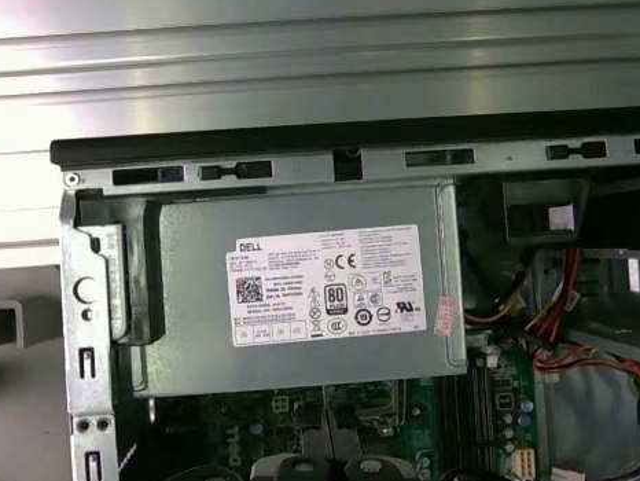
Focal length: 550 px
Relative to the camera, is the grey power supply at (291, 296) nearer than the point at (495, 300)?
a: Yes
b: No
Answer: a
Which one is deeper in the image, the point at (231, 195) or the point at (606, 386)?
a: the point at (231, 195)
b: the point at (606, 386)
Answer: b
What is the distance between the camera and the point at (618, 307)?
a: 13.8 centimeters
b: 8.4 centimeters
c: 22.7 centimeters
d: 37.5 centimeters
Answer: d
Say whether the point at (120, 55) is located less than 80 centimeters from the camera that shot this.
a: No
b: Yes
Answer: b
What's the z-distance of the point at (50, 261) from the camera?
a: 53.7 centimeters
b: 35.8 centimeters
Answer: b
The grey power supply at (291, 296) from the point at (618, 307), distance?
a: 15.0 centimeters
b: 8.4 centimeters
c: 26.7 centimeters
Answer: c
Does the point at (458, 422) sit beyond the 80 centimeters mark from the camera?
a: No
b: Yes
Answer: a
